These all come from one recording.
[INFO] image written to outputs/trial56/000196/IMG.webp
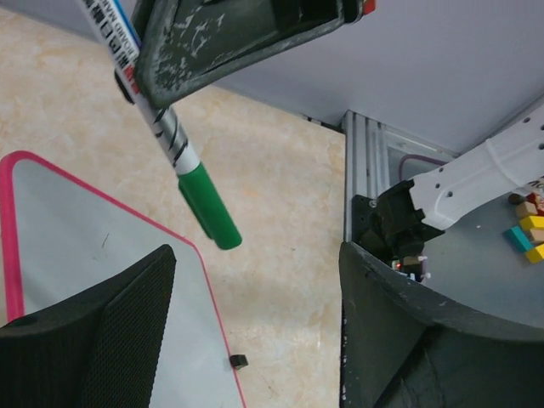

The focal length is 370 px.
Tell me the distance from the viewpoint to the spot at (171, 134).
4.8 inches, roughly.
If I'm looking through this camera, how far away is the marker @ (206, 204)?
I'd say 5.5 inches.
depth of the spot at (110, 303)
I'd estimate 3.3 inches.
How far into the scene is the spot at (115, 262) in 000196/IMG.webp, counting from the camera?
10.4 inches.
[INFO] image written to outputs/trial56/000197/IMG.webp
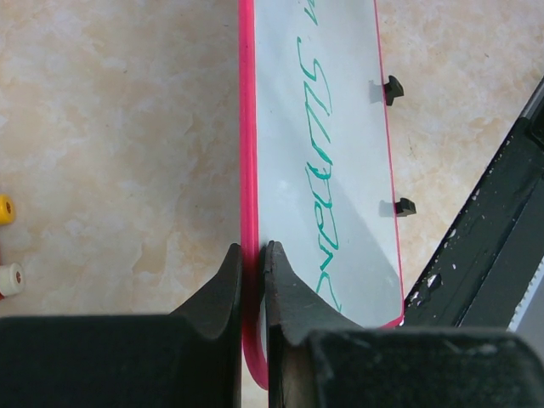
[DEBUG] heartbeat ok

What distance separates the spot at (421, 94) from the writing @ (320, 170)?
Looks like 13.2 inches.
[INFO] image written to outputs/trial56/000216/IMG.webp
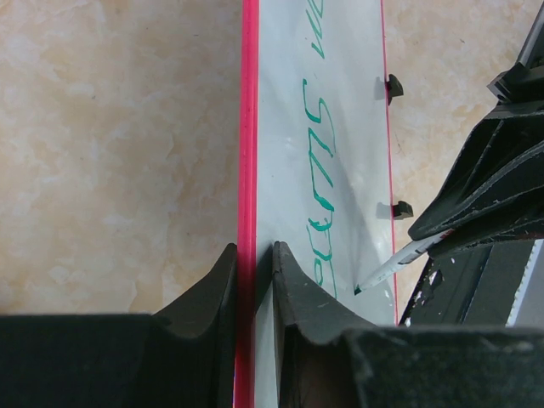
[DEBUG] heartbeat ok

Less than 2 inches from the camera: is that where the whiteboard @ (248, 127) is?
No
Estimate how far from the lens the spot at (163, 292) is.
Approximately 13.4 inches.
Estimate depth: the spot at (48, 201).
12.8 inches.
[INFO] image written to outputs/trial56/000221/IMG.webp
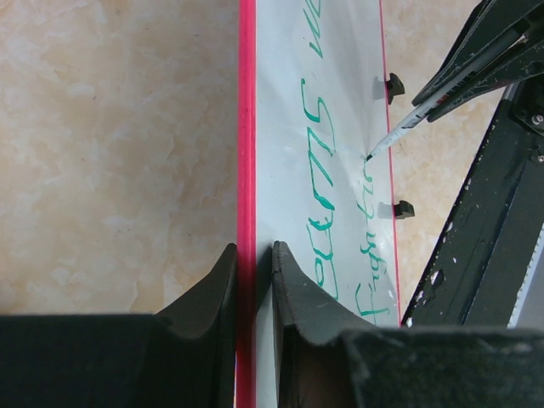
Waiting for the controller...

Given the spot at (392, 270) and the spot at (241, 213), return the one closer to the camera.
That's the spot at (241, 213).
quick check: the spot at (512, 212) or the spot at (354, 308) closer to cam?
The spot at (354, 308) is in front.
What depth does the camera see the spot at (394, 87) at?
Roughly 16.5 inches from the viewpoint.
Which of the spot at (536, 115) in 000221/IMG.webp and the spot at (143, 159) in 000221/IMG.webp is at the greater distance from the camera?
Looks like the spot at (536, 115) in 000221/IMG.webp.
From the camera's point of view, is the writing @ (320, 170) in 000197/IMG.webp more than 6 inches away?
Yes
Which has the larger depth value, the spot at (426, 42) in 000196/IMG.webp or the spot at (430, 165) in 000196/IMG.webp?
I think the spot at (430, 165) in 000196/IMG.webp.
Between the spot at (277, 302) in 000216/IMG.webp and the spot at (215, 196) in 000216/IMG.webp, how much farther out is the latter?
It's 10.7 inches deeper.
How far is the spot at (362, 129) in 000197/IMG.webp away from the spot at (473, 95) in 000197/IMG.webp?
It comes to 10.8 inches.
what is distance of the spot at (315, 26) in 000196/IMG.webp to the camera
5.3 inches, roughly.
